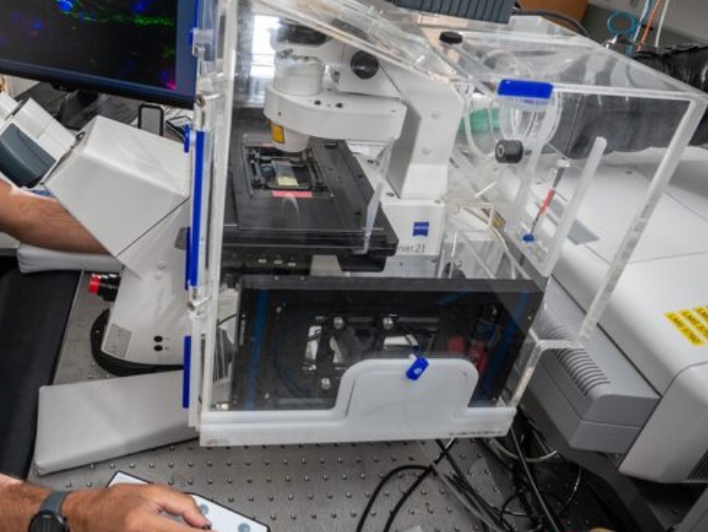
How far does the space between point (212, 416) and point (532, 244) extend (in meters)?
0.50

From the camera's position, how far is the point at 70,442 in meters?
0.75

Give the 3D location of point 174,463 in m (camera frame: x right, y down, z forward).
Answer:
(-0.26, 0.28, 0.79)

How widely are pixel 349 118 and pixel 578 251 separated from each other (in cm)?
42

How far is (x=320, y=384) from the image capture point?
29.9 inches

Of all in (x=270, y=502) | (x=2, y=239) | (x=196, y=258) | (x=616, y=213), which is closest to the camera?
(x=196, y=258)

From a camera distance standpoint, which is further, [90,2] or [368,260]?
[90,2]

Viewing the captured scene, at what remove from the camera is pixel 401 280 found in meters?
0.70

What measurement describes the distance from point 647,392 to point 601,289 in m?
0.13

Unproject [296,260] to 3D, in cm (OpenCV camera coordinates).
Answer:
(-8, -1, 79)

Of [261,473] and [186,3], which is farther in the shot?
[186,3]

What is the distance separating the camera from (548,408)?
0.88 m

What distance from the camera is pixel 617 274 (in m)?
0.79

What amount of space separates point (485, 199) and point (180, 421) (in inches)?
22.0

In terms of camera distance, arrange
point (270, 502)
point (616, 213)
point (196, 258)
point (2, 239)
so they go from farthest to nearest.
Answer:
point (2, 239)
point (616, 213)
point (270, 502)
point (196, 258)

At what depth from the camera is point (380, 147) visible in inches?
34.4

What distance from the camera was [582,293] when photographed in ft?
2.88

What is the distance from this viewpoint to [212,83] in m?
0.55

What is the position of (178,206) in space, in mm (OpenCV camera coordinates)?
(-250, -85, 771)

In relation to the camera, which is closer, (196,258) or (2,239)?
(196,258)

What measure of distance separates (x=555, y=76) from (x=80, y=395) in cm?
77

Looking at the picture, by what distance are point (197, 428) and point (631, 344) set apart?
0.58 meters

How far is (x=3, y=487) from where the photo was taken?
0.67 meters
